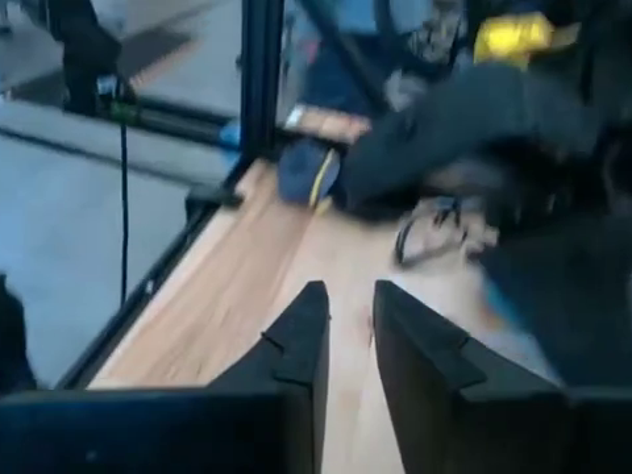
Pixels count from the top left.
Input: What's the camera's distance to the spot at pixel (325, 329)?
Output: 0.081m.
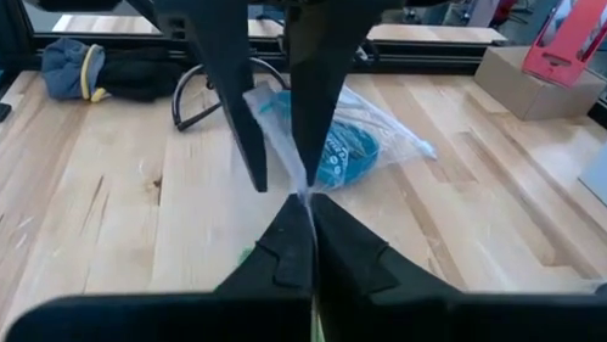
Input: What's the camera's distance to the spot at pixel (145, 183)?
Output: 0.342m.
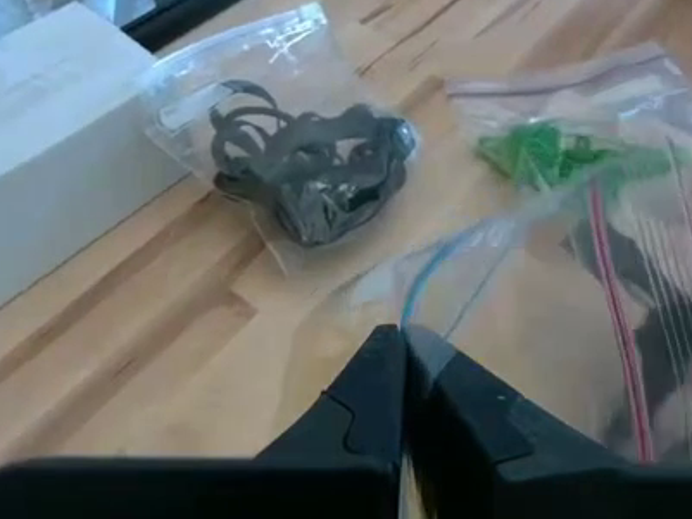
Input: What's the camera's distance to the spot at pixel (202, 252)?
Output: 0.344m.
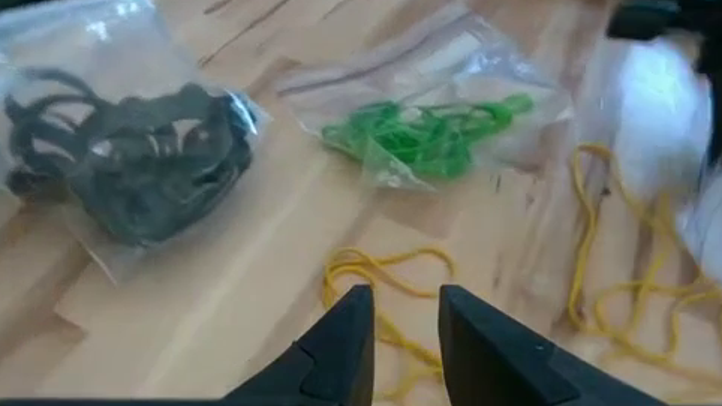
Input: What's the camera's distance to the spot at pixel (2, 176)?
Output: 0.225m.
